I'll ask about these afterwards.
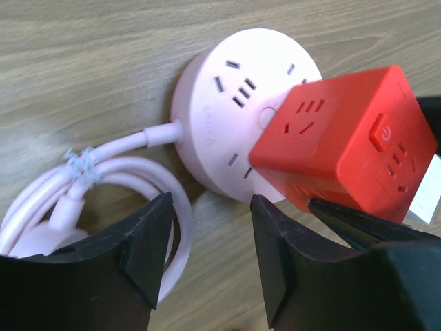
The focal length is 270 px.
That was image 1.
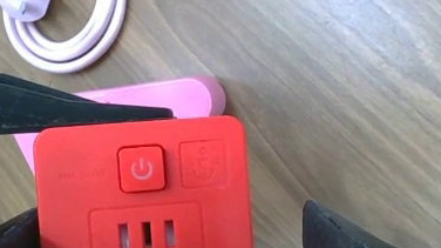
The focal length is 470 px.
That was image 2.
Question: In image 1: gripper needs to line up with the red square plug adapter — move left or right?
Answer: right

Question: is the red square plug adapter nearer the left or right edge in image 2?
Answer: left

